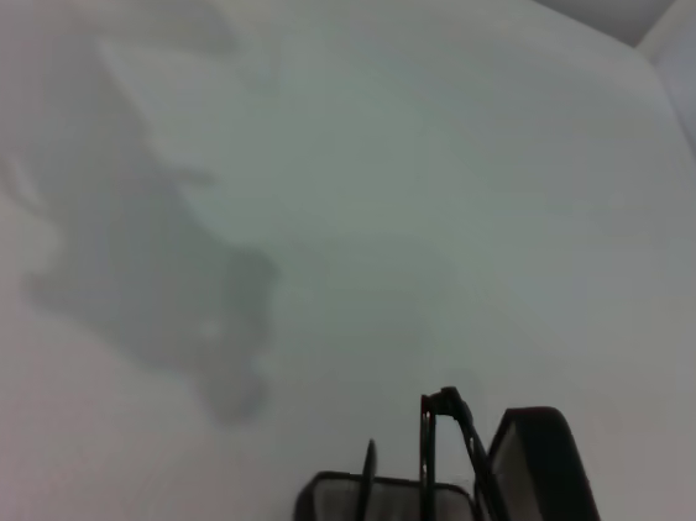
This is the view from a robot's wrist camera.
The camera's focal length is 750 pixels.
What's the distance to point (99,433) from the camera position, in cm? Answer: 29.2 centimeters
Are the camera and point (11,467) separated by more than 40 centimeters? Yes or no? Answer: no
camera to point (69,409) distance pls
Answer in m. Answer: 0.292 meters
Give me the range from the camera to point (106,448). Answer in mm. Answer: 291 millimeters
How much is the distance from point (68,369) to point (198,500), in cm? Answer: 7.3 centimeters
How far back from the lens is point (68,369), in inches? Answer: 11.9 inches
